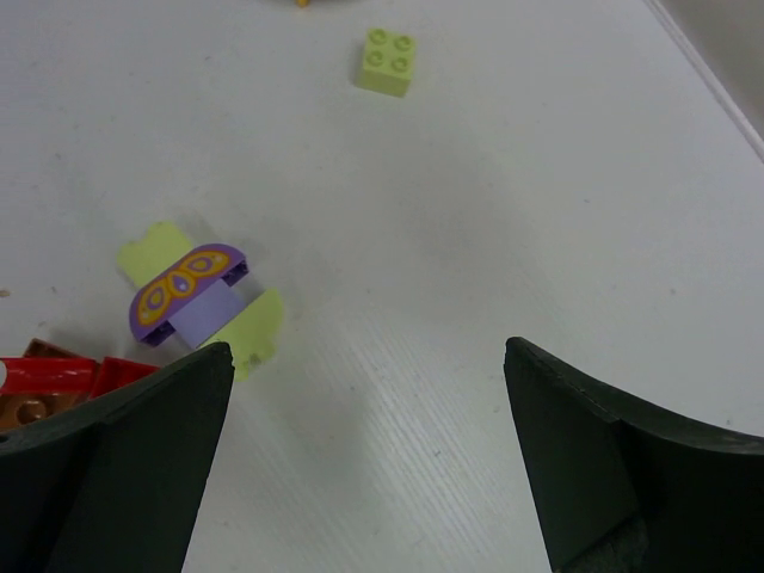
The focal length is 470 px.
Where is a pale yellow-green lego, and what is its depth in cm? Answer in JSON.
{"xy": [386, 72], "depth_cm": 29.0}
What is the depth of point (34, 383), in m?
0.208
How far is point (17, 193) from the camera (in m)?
0.248
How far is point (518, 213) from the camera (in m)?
0.309
